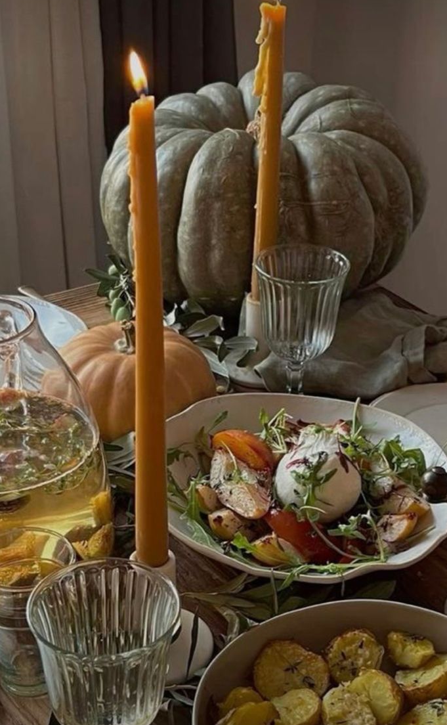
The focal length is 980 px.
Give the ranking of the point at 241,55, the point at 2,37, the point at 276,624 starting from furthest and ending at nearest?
the point at 241,55, the point at 2,37, the point at 276,624

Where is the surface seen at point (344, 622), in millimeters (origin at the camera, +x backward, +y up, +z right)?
(-608, -162, 76)

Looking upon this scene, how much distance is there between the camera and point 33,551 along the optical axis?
0.63 meters

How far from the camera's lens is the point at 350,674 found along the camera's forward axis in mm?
588

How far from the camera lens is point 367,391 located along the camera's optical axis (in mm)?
936

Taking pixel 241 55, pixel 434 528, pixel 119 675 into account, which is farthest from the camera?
pixel 241 55

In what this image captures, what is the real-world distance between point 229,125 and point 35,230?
661 mm

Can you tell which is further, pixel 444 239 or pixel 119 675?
pixel 444 239

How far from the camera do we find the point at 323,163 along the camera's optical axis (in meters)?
1.03

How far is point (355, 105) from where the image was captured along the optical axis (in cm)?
111

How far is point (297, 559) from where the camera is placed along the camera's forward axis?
681 millimetres

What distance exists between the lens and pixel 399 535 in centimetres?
69

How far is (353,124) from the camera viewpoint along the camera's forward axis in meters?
1.09

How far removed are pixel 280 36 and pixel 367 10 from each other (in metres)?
1.07

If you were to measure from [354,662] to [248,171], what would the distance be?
57 centimetres

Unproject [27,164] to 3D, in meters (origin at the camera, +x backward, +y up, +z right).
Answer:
(-1.65, 0.33, -0.33)

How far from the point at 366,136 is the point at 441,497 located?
0.61 meters

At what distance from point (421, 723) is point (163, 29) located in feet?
4.33

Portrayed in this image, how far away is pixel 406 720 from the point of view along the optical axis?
56 cm

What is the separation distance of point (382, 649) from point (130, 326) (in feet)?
1.28

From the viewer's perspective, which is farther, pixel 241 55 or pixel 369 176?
pixel 241 55

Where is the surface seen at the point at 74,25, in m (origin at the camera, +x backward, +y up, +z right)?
(-1.57, 0.53, -0.24)

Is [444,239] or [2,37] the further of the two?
[444,239]
